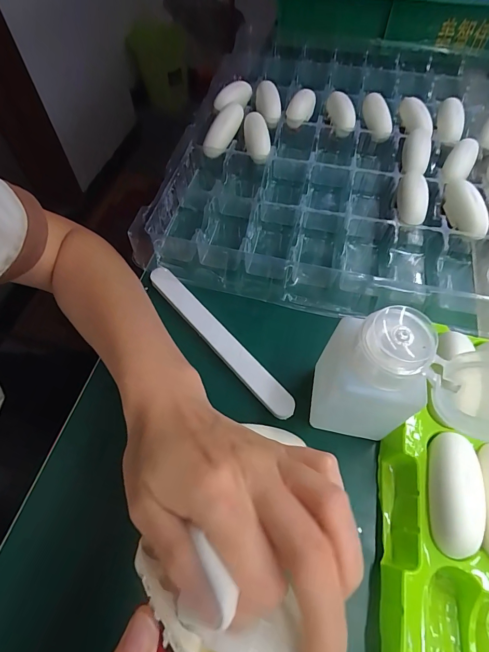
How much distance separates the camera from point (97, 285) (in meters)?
0.267

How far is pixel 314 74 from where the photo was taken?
47.9 centimetres

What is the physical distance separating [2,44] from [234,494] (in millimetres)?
1265

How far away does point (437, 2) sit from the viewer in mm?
457

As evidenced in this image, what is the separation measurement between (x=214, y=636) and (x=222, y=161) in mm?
378

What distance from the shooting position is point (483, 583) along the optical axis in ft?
0.634

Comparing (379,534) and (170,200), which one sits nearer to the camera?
(379,534)

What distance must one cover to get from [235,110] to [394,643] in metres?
0.456

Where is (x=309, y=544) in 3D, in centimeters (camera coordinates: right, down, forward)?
(2.2, 7.3, 12.0)

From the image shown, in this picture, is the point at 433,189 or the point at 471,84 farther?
the point at 471,84

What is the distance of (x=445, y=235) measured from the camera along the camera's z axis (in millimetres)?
321

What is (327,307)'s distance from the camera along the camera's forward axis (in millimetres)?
303

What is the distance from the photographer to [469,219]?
0.327m

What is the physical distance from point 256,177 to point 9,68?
98.9cm

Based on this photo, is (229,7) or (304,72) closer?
(304,72)

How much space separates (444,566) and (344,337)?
0.137 metres

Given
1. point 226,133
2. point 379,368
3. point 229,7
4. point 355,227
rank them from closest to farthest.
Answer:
point 379,368, point 355,227, point 226,133, point 229,7

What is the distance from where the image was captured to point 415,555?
0.655 feet

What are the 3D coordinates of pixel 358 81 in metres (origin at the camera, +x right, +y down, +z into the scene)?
(0.148, -0.316, 0.463)

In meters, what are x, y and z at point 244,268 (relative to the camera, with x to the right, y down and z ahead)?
(0.000, -0.051, 0.321)

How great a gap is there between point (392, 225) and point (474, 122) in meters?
0.222

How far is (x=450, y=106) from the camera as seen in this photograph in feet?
1.335

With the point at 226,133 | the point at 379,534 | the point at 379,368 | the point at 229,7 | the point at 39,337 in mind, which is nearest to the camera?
the point at 379,368
